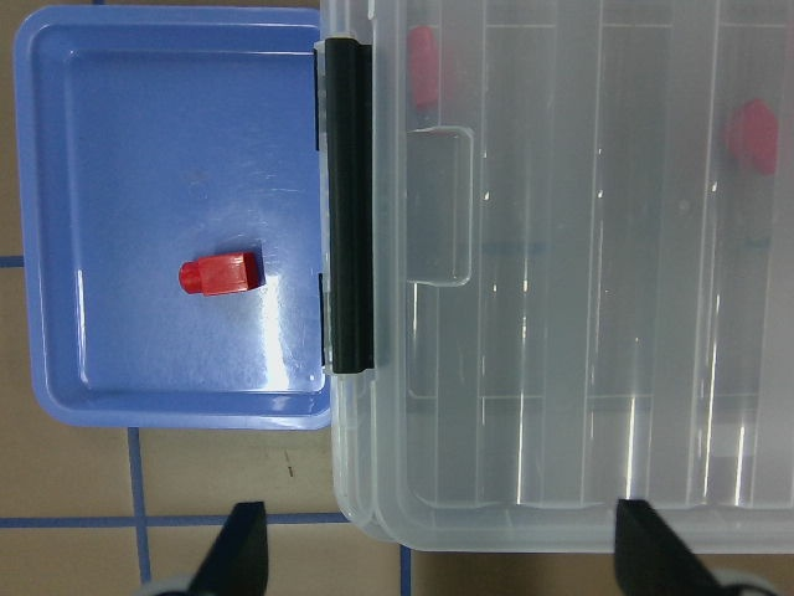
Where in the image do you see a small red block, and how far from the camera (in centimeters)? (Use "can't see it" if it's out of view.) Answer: 222,273, 45.8 cm
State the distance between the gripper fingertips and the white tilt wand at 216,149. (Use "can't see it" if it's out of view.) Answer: can't see it
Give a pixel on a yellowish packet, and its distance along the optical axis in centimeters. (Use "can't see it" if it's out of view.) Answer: can't see it
